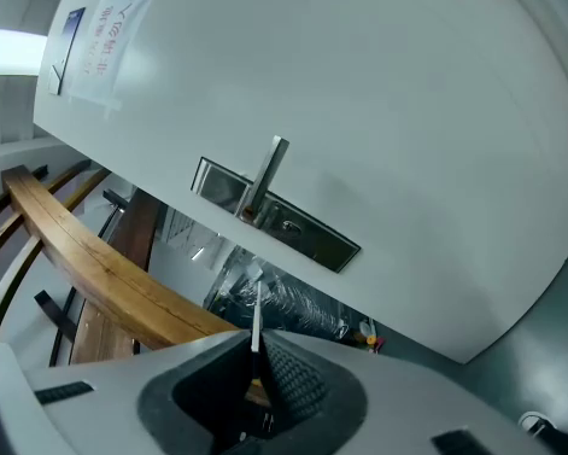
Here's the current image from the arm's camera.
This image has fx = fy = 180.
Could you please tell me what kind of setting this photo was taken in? It is an indoor space, right in front of a large white door.
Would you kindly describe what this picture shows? A gripper holding a thin silver object is near a white door with a metal lever handle, with a curved wooden piece and plastic-wrapped items in the background.
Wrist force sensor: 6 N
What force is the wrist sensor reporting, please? It reports 6 N.
Which is closer to the camera if you compare the surface at (214,198) and the surface at (99,226)? surface at (214,198)
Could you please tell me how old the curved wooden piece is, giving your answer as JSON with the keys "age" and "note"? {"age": null, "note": "I'm sorry, but its age can't be told from the photo."}
